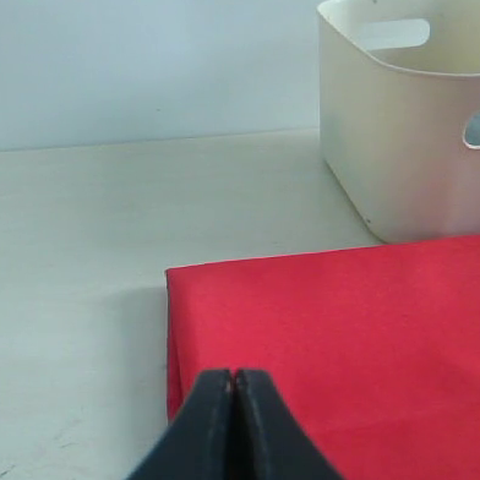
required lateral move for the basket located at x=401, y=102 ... Right.
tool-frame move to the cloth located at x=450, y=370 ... 12.6 cm to the right, 11.7 cm down, 20.7 cm forward.
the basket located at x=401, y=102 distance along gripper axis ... 31.3 cm.
